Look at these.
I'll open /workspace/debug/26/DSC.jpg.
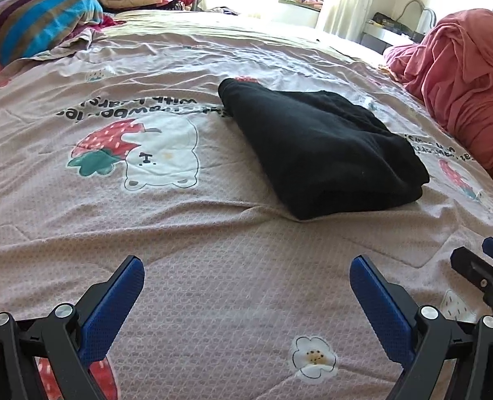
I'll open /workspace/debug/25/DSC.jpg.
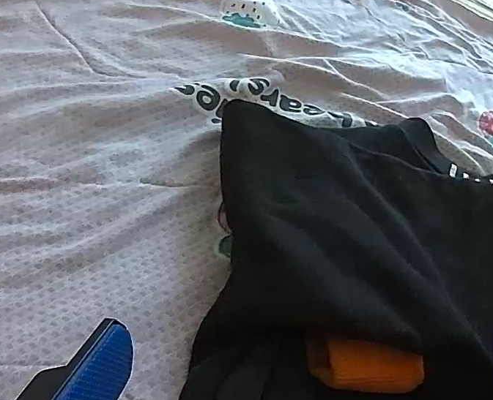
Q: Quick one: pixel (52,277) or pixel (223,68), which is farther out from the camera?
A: pixel (223,68)
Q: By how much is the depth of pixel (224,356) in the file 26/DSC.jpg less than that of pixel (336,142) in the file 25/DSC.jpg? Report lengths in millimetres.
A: 153 mm
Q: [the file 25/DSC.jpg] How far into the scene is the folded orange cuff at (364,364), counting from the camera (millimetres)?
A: ~182 mm
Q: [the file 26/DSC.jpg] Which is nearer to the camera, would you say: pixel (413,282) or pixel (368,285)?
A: pixel (368,285)
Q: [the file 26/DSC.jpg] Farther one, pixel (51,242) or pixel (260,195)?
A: pixel (260,195)
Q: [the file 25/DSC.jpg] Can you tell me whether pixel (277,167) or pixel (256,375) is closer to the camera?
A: pixel (256,375)
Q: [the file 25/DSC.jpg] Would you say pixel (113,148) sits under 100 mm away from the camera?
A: no
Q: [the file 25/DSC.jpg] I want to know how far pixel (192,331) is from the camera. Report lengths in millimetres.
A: ~197 mm
